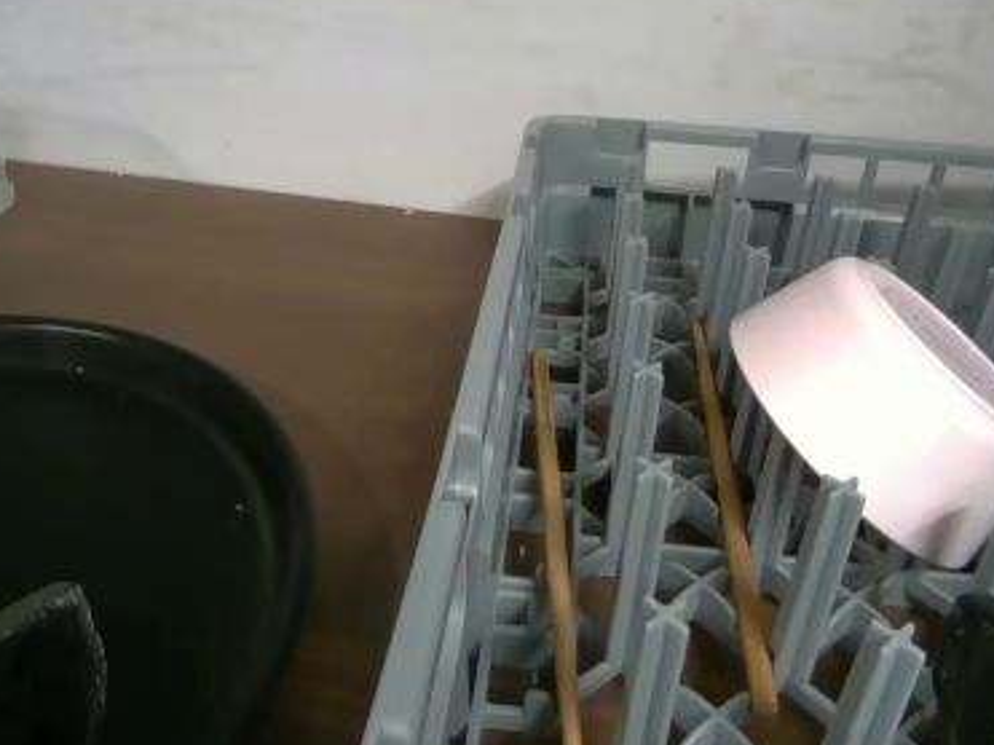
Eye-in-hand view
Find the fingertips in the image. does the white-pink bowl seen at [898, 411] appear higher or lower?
The white-pink bowl seen at [898, 411] is higher in the image.
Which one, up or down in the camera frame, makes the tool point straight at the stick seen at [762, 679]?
Head down to aim at the stick seen at [762, 679].
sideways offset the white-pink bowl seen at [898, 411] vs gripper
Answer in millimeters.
Roughly 124 millimetres to the right.
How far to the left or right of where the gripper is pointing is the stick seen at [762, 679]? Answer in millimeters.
That's 81 millimetres to the right.
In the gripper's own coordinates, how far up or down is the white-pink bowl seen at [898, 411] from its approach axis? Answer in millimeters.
The TCP, moving up or down in the gripper frame to center on the white-pink bowl seen at [898, 411], needs to go 72 millimetres down.
